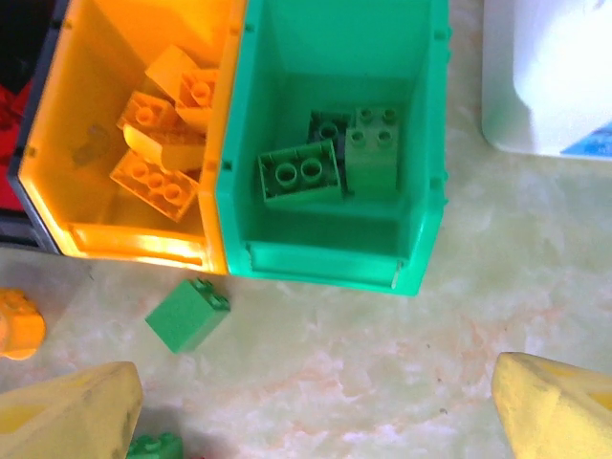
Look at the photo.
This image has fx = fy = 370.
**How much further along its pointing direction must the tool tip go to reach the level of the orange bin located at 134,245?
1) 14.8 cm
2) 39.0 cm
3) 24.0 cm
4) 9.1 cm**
1

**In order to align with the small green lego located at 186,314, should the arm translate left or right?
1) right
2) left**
2

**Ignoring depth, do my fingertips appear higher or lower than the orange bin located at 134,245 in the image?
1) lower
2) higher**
1

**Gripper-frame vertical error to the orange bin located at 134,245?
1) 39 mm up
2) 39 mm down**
2

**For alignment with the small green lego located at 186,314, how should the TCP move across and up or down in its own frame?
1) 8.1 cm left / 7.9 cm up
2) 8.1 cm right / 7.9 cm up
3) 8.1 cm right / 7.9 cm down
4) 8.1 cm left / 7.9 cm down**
4

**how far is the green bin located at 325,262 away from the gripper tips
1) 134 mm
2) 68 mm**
1

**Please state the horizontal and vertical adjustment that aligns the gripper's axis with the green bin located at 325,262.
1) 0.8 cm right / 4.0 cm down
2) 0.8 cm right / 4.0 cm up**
1

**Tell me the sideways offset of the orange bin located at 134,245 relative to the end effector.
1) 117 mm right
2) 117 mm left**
2

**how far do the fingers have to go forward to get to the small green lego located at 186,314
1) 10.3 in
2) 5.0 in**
2

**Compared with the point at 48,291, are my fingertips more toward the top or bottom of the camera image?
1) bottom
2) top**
1

